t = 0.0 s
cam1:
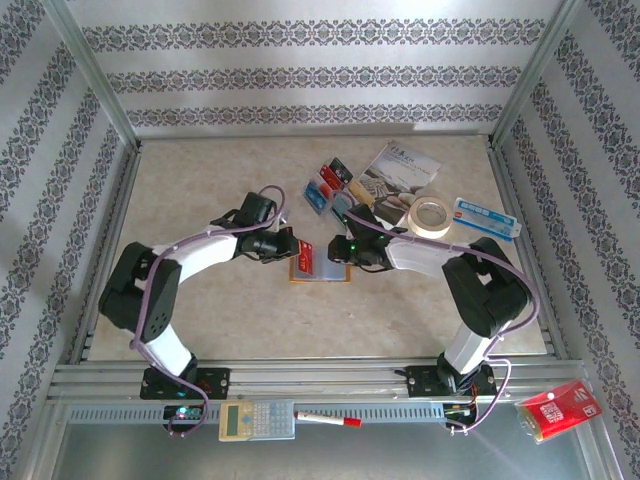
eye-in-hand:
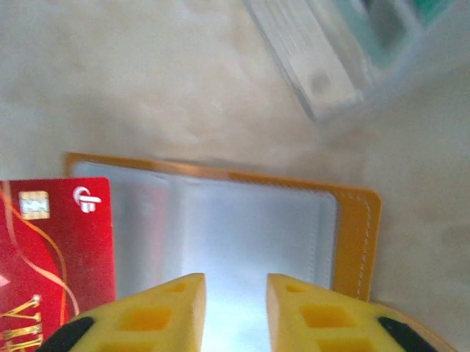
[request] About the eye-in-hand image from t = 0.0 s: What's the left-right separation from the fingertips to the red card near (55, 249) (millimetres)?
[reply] Left: 73 mm.
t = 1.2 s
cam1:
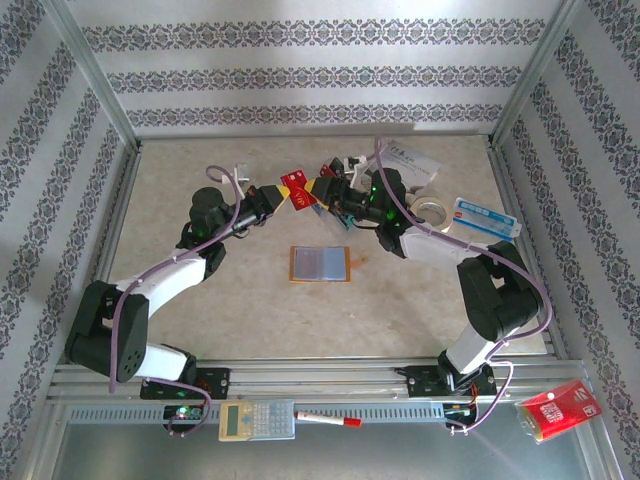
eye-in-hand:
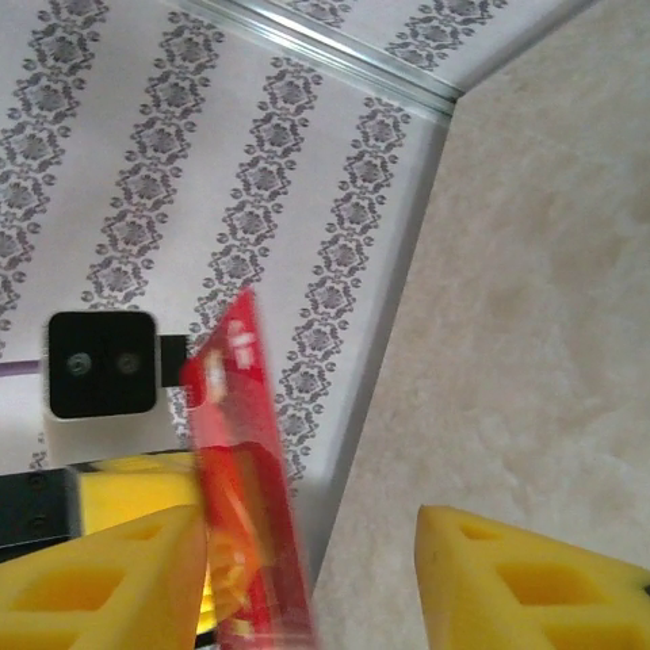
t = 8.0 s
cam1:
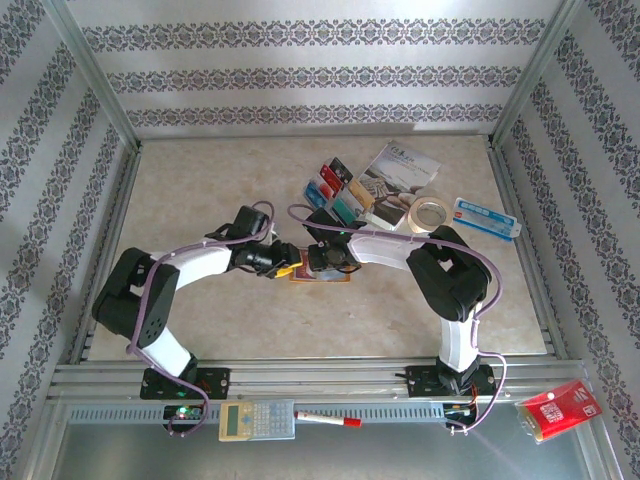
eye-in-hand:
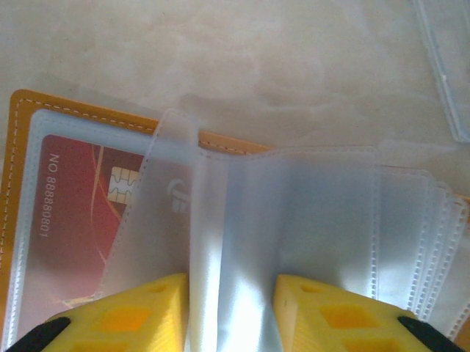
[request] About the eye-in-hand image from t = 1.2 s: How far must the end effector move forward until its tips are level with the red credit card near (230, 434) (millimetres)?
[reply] 25 mm.
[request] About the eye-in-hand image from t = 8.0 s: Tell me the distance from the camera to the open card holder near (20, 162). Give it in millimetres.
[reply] 93 mm.
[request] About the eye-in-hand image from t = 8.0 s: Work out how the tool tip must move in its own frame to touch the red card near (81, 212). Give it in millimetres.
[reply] Left: 50 mm, up: 23 mm and forward: 9 mm.
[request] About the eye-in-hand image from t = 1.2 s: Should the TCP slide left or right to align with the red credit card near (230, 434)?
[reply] Left.
